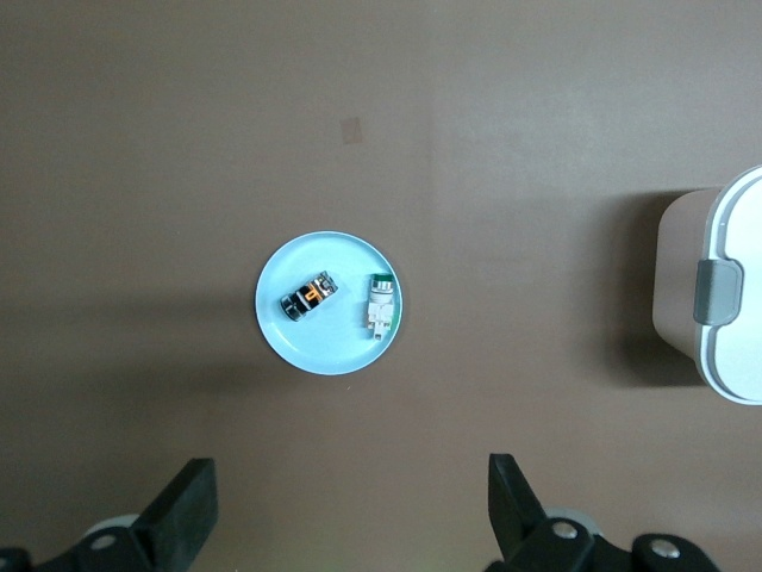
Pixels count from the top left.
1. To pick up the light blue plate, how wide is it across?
approx. 187 millimetres
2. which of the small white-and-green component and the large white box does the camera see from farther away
the small white-and-green component
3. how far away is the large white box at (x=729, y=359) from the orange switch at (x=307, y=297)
approx. 451 millimetres
